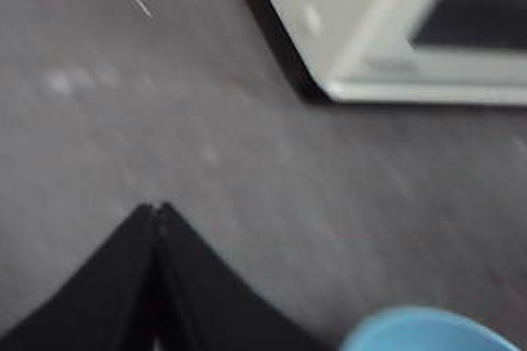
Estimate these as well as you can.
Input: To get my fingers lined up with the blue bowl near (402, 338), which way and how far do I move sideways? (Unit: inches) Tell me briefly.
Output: Should be 4.4 in to the right.
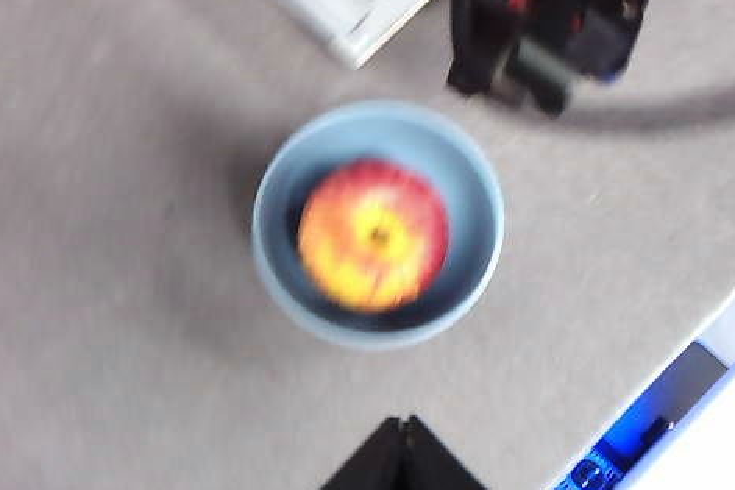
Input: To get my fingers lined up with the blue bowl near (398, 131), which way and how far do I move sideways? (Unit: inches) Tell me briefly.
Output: Should be 0.1 in to the left.
